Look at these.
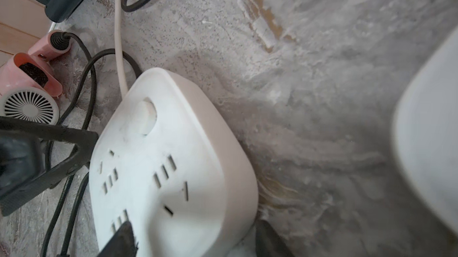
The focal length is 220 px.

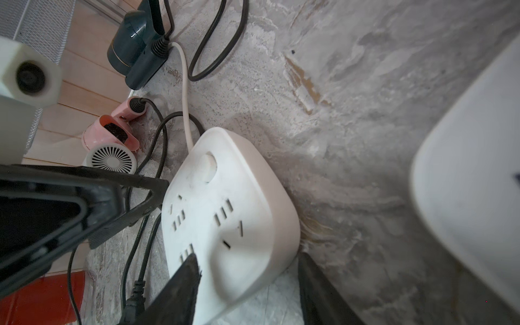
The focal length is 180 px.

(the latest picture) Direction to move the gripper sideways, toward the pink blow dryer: left.
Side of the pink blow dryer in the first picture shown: left.
